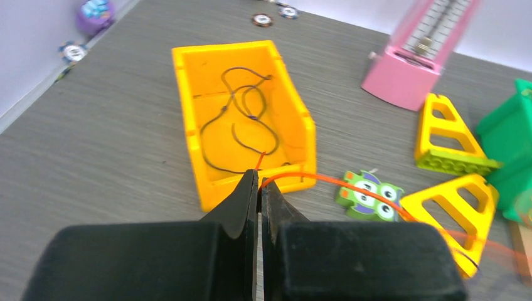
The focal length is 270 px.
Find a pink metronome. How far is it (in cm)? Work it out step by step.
Position in the image: (407, 67)
Edge pixels: (395, 30), (447, 58)
Apparent size = √((447 − 395)² + (58 − 30)²) = 59 px
Real size ≈ 7.8 cm
Distance from the camera = focal length × real size ÷ apparent size = 270 × 7.8 ÷ 59 = 35.7 cm
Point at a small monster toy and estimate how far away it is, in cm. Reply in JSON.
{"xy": [366, 209], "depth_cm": 29.0}
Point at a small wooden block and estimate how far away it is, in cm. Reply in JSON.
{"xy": [516, 230], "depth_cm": 31.0}
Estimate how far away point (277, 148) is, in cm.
33.8
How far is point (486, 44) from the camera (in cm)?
51.2
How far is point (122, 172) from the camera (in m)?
0.298
